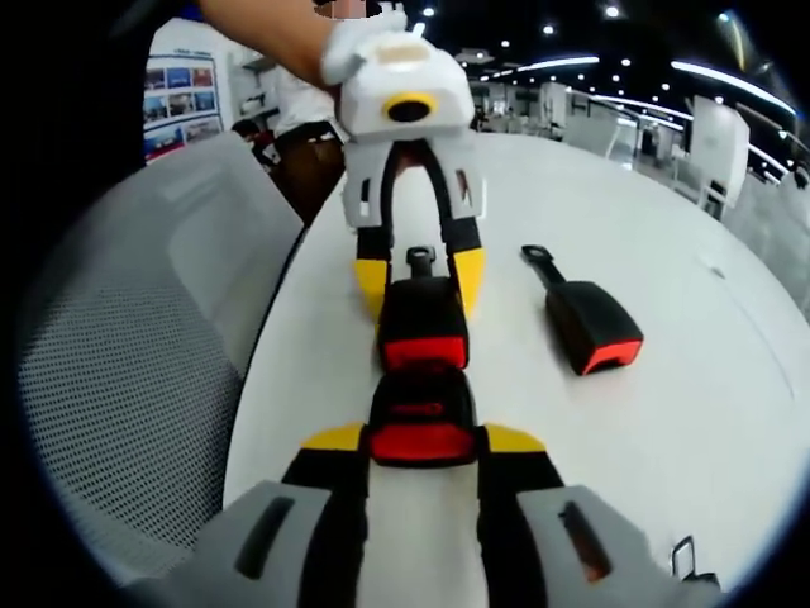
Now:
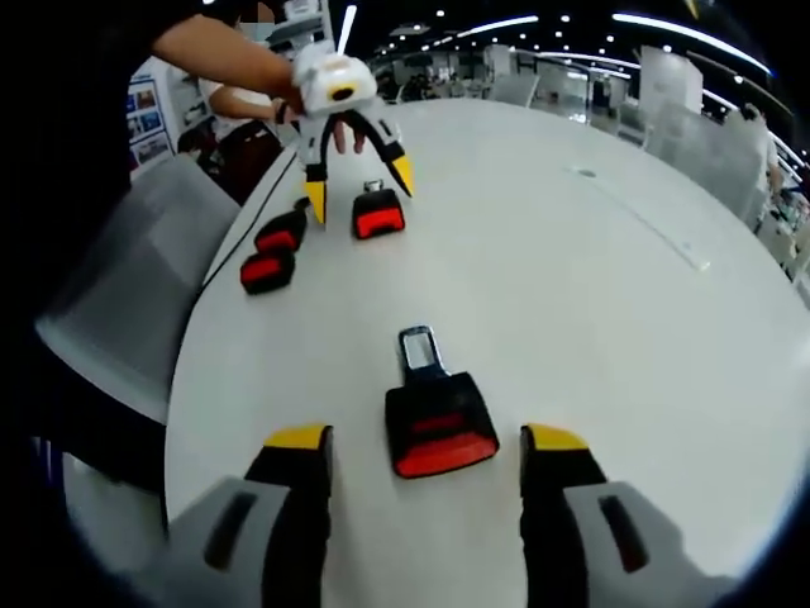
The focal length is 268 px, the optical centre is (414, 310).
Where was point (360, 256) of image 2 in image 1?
[582, 402]
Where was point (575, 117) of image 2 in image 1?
[624, 166]
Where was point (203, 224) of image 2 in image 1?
[254, 245]
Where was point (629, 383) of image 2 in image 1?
out of view
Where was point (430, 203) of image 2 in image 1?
hidden
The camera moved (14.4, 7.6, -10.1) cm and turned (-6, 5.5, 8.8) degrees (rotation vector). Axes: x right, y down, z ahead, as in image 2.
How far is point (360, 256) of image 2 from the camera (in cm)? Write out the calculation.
Same point in image 1: (582, 402)
Lens distortion: too large to triangulate
Estimated depth ≈ 24.4 cm
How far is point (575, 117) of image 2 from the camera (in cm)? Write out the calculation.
Same point in image 1: (624, 166)
Lens distortion: too large to triangulate
Estimated depth ≈ 354.1 cm
